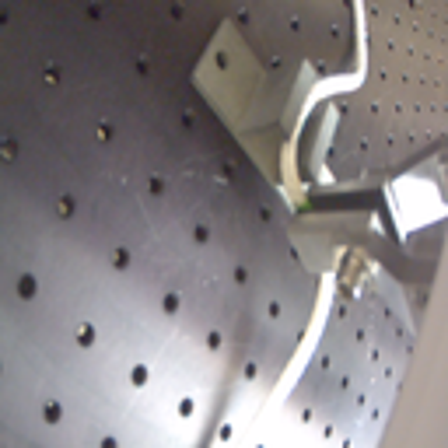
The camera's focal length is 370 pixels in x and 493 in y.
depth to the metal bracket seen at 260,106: 5.7 in
